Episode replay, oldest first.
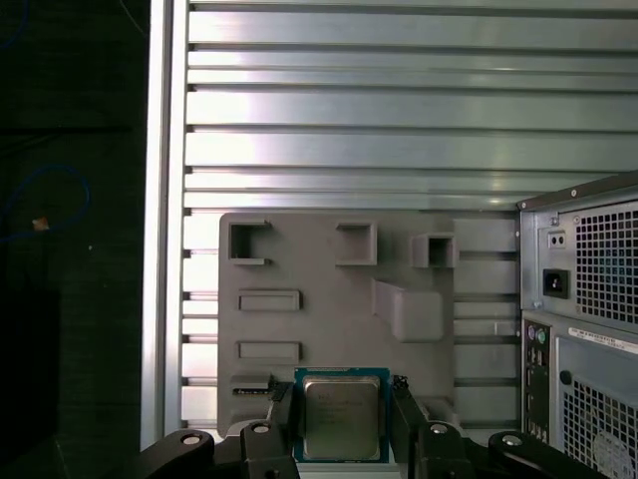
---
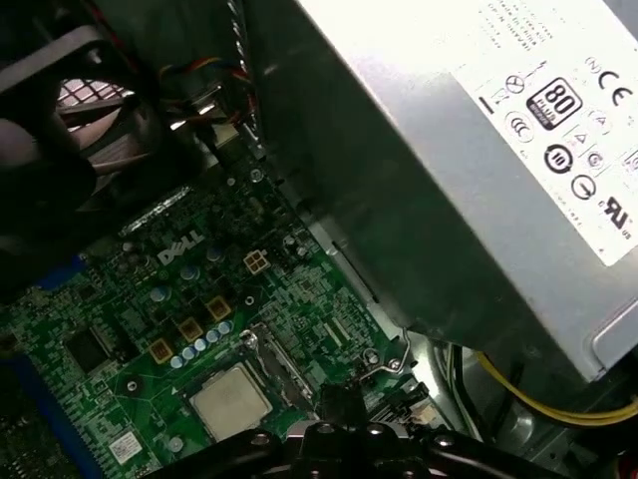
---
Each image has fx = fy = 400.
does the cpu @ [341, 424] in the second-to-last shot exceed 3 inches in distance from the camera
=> Yes.
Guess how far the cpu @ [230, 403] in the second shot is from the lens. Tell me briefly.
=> Approximately 8.0 inches.
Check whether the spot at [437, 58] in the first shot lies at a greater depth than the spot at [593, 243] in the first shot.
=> Yes.
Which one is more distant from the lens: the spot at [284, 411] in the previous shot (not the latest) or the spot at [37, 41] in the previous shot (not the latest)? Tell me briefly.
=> The more distant is the spot at [37, 41] in the previous shot (not the latest).
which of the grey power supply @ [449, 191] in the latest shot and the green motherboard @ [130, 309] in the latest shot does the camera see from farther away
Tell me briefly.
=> The green motherboard is the more distant one.
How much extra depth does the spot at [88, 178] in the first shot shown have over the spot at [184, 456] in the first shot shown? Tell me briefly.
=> Close to 44.4 inches.
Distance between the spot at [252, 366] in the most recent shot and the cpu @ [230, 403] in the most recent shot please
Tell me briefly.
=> Close to 0.8 inches.
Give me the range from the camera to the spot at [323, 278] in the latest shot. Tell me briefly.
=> Estimated at 8.8 inches.
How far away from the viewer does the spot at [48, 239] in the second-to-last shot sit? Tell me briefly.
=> Its depth is about 47.8 inches.
